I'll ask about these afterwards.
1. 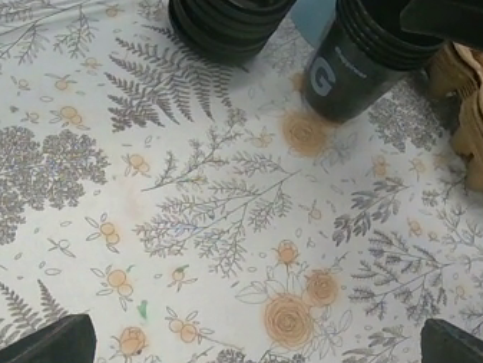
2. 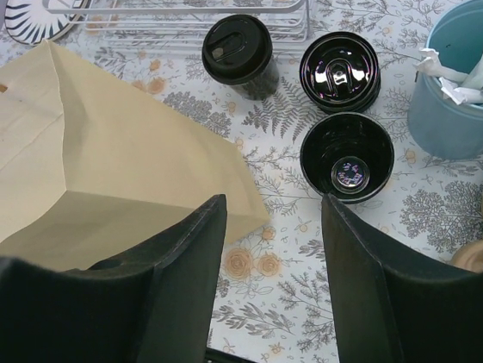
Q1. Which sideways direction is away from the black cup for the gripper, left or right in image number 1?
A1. Left.

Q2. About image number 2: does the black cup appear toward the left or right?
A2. Right.

